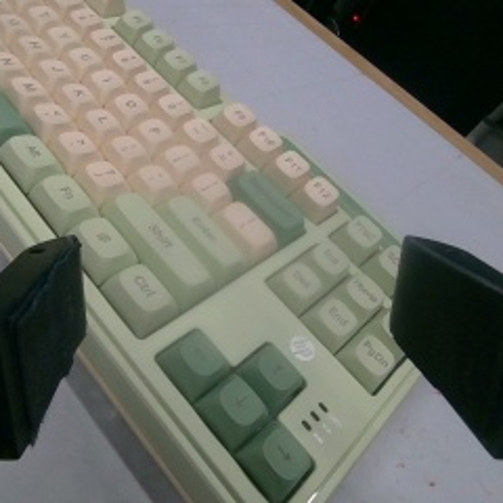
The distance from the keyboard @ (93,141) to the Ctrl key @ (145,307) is 3 inches.
